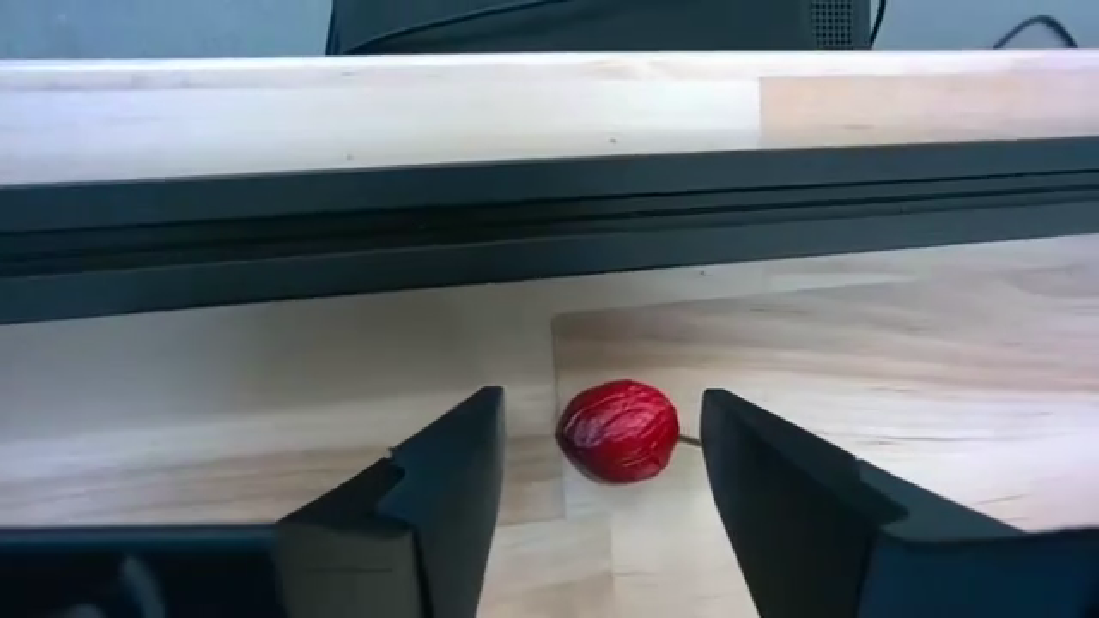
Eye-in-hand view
Before I do anything, I need to know how wide the red berry is. (in centimeters) ~2.2 cm
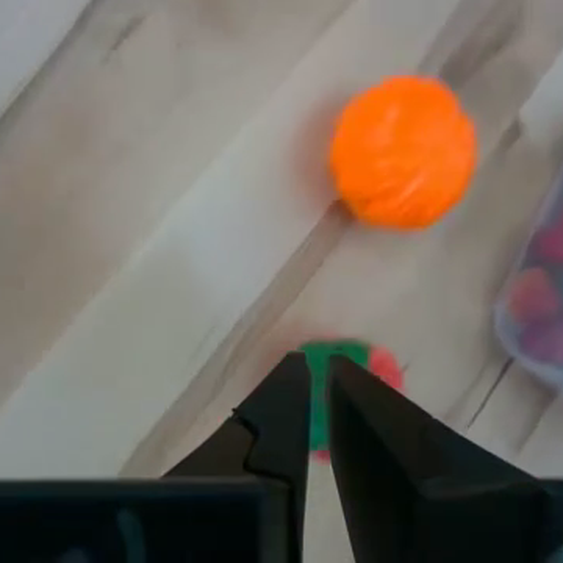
Before I do anything, I need to know how wide the orange ball is. (in centimeters) ~5.0 cm
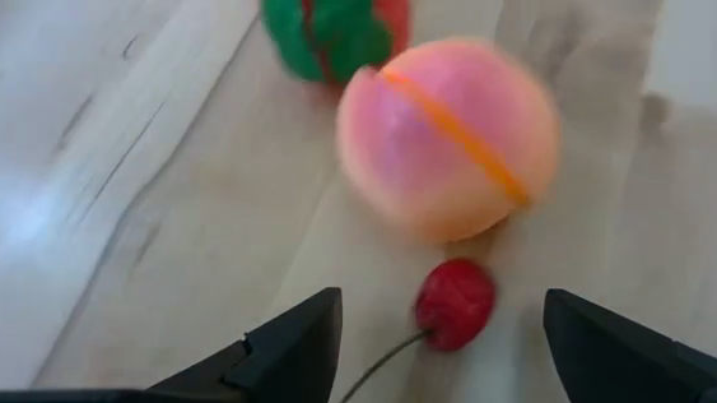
Before I do anything, I need to know how wide the cherry is. (in centimeters) ~1.9 cm
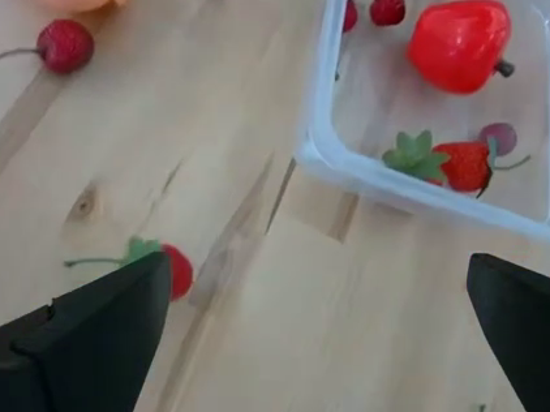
Before I do anything, I need to know how wide the red fruit is. (in centimeters) ~5.7 cm
